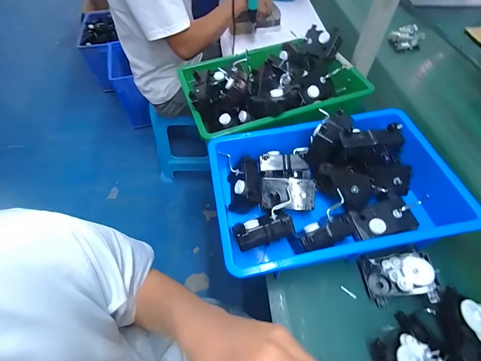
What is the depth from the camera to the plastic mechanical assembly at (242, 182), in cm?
50.3
